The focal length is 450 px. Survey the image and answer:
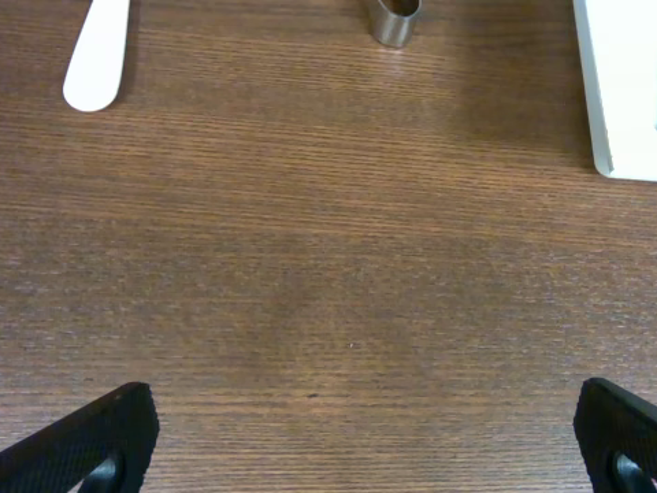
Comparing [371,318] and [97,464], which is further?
[371,318]

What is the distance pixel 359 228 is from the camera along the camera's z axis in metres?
0.185

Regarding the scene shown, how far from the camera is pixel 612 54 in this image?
0.155m

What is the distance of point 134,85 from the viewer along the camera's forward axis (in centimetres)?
20.5

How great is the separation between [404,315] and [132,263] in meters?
0.109

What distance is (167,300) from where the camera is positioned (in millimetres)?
177

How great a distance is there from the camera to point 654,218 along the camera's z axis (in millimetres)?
186

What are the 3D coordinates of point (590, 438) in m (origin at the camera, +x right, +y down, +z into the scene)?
(0.054, 0.040, 0.086)

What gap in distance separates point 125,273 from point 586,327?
18.6cm

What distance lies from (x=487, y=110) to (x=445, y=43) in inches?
1.62

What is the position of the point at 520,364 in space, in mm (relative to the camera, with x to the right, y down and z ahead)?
(76, 47, 169)

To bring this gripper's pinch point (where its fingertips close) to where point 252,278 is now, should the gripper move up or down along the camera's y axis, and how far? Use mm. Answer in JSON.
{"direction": "up", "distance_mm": 21}

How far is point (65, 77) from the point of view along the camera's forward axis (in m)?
0.206

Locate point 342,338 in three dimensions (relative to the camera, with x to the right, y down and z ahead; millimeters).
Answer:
(6, 36, 172)

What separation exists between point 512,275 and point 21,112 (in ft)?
0.721

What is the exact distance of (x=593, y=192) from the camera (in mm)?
190

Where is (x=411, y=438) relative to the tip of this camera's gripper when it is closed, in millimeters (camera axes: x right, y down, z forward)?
(23, 37, 67)

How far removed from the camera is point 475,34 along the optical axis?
21.4 centimetres

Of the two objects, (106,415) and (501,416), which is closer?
(106,415)

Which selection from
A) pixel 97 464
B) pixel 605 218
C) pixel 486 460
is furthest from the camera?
pixel 605 218

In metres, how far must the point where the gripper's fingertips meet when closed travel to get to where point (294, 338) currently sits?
0.080

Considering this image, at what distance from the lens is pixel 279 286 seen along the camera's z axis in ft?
0.585

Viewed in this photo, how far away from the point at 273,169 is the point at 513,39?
0.450 feet

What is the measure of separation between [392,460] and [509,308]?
0.075 metres

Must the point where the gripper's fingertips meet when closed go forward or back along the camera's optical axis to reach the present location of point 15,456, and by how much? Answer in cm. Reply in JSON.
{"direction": "back", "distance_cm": 2.7}

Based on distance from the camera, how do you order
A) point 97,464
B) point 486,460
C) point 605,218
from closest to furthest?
point 97,464
point 486,460
point 605,218
